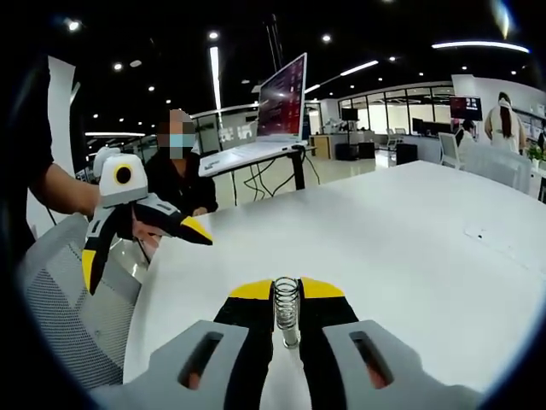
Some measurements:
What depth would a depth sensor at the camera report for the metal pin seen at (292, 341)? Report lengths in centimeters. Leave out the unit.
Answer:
13.1
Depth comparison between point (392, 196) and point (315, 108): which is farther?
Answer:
point (315, 108)
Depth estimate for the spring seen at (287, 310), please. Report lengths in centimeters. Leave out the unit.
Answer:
11.1
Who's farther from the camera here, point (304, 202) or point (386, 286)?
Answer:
point (304, 202)
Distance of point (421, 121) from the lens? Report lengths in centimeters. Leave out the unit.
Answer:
337.5
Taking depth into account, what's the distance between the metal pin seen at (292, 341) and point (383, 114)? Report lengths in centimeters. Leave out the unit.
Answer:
627.2
